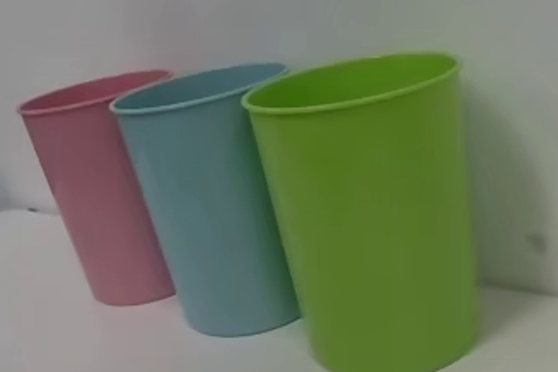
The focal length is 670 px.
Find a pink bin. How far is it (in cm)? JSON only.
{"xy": [77, 140], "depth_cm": 65.0}
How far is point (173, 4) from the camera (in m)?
0.721
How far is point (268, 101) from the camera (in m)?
0.538
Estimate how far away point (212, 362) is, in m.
0.597
